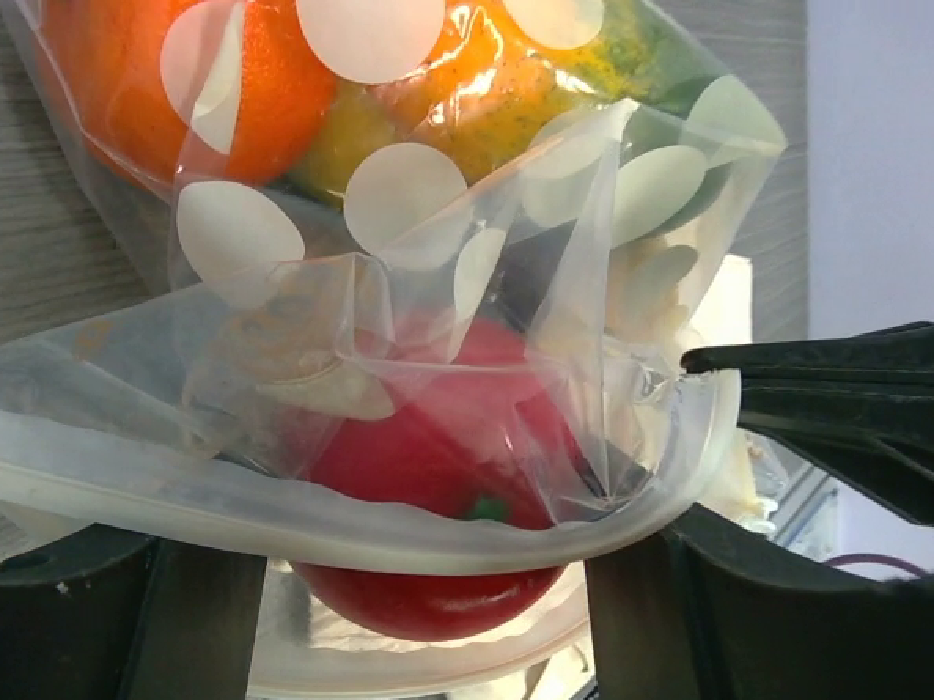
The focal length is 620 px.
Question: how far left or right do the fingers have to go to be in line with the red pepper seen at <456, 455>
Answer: 0.006 m right

